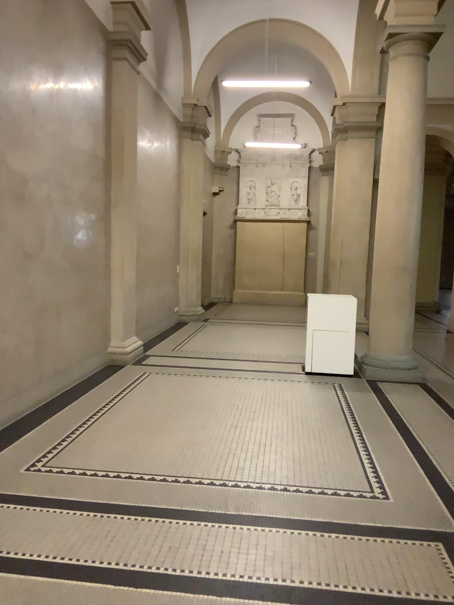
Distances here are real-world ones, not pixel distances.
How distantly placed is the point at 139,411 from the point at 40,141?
2604mm

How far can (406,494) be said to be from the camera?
3191 mm

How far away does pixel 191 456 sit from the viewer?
3.66 m

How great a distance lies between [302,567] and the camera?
7.87ft

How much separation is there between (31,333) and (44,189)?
134 centimetres

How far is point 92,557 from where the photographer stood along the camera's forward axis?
2.44m

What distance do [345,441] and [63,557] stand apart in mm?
2360

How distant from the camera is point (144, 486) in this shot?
3.18m

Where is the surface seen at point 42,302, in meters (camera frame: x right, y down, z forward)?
(-1.76, 0.02, 4.75)

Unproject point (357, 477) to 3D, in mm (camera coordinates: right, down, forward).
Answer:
(876, 1200, 3402)

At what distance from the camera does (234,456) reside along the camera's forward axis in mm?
3688

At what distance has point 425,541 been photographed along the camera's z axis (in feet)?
8.71

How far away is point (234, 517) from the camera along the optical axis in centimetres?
284

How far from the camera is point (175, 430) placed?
13.7 feet

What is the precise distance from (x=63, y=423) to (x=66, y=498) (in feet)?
4.45

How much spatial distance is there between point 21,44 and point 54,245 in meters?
1.74

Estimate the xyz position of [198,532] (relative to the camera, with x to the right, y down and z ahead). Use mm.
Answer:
(-157, 1239, 2686)
